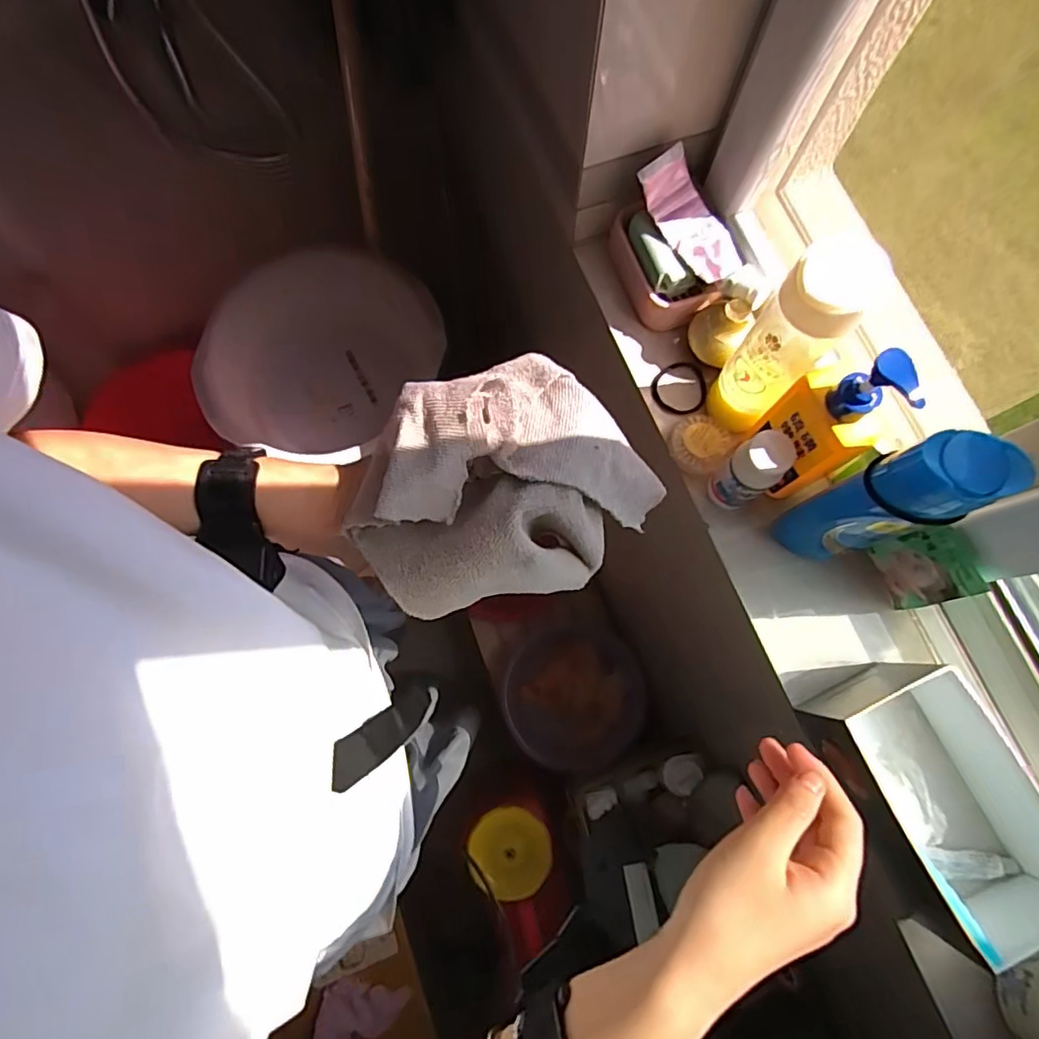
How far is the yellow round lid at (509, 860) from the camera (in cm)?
86.7
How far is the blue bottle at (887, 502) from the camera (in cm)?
43.6
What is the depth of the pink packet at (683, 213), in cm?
54.0
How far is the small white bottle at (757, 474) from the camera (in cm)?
50.3
